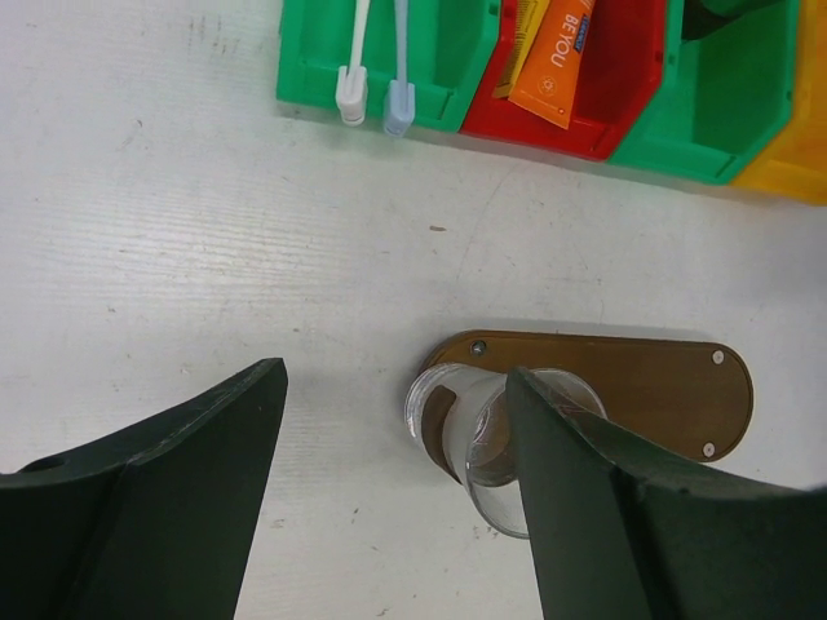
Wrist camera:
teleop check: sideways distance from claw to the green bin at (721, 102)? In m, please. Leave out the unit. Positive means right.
0.256
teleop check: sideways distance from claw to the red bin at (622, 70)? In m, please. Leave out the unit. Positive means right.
0.149
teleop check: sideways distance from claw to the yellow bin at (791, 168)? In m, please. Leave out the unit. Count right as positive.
0.313
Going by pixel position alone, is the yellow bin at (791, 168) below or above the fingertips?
Above.
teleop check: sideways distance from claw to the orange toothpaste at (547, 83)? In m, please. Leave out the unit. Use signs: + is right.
0.094
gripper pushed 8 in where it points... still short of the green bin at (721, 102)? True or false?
True.
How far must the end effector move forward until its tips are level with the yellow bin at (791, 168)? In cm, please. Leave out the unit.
27.7
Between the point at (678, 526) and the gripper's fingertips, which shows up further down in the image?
The point at (678, 526).
